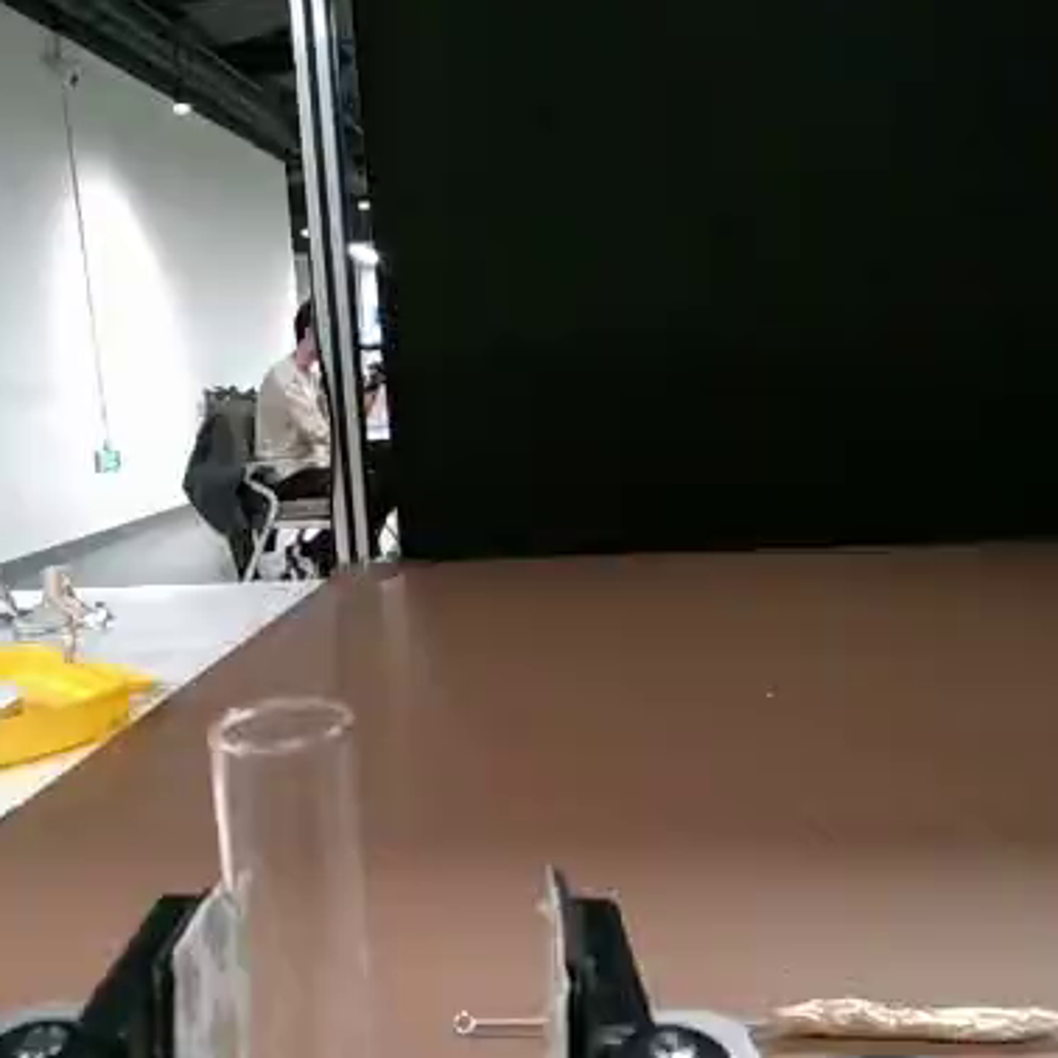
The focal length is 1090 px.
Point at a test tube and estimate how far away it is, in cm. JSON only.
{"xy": [284, 754], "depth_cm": 14.8}
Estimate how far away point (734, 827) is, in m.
0.511
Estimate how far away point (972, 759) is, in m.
0.567
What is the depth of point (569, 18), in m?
1.151
